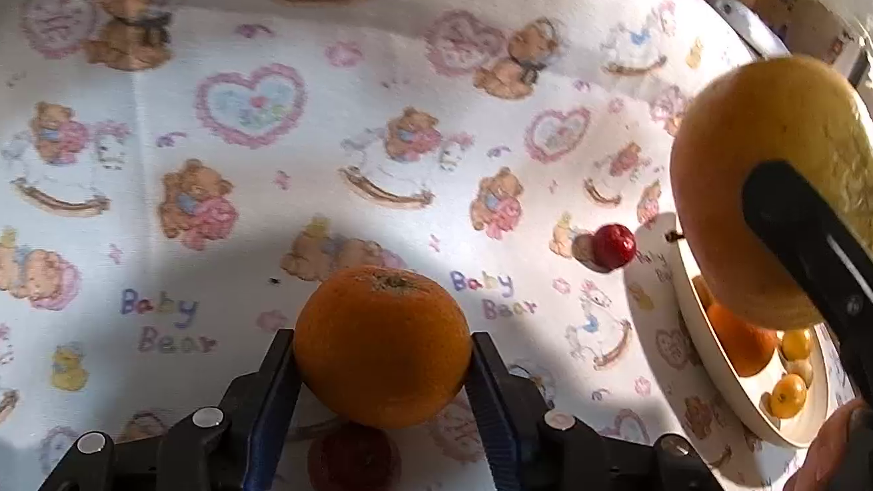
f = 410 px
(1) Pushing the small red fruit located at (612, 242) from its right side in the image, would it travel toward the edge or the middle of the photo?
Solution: the middle
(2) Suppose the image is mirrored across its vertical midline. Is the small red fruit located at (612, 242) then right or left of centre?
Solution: left
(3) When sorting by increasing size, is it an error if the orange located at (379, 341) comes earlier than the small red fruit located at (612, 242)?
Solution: yes
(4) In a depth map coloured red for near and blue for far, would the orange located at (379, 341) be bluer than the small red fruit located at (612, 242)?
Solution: no
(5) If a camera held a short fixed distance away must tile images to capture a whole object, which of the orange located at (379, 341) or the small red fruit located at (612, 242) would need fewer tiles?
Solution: the small red fruit
